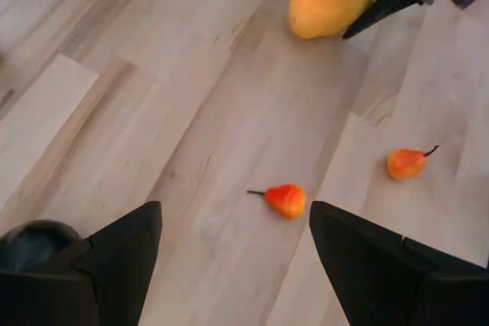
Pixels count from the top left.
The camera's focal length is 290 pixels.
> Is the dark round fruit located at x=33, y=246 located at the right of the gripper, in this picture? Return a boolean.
False
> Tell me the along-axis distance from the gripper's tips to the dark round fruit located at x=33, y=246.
~0.060 m.
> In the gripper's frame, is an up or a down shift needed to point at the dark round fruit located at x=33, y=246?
Down.
